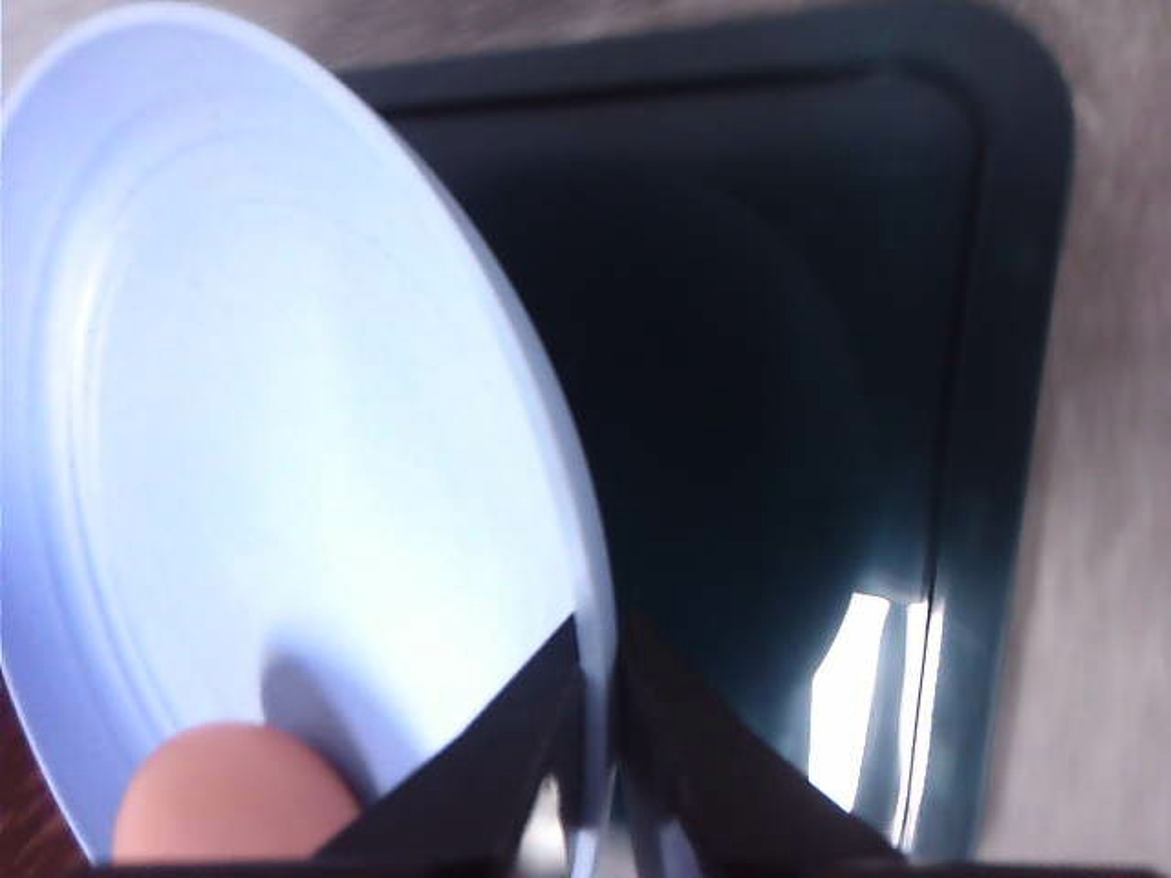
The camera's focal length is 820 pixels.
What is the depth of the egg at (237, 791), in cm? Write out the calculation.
Real size ≈ 4.6 cm
Opposite edges: (125, 795), (346, 788)
Size in the image = √((346 − 125)² + (795 − 788)²) = 221 px
Depth = focal length × real size ÷ size in the image = 820 × 4.6 ÷ 221 = 17.1 cm
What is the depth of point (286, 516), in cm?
17.6
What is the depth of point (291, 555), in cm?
17.7
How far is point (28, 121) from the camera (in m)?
0.157
